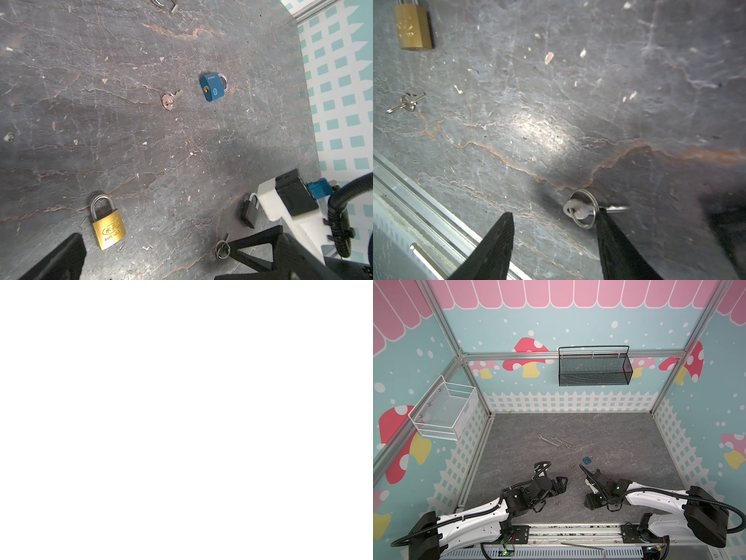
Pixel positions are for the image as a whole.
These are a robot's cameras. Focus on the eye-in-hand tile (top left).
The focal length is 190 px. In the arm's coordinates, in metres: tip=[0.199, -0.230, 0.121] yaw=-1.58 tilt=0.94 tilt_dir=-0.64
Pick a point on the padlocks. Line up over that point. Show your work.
Padlocks: pixel (107, 228)
Spot straight below the gripper: (104, 220)
Gap right in the picture ≈ 0.004 m
Gap up in the picture ≈ -0.006 m
Picture right, in the arm's axes = (cos(yaw), sin(yaw)) = (cos(-1.58), sin(-1.58)) = (-0.009, -1.000)
Picture up, in the arm's axes = (-sin(yaw), cos(yaw)) = (1.000, -0.009)
Move = gap right × picture right + gap up × picture up = 0.004 × (-0.009, -1.000) + (-0.006) × (1.000, -0.009) = (-0.006, -0.004) m
Target = tip + move = (0.199, -0.230) + (-0.006, -0.004) = (0.193, -0.234) m
Distance to move = √((-0.006)² + (-0.004)²) = 0.007 m
Already lined up (within 0.02 m)? 0.007 < 0.02, so yes
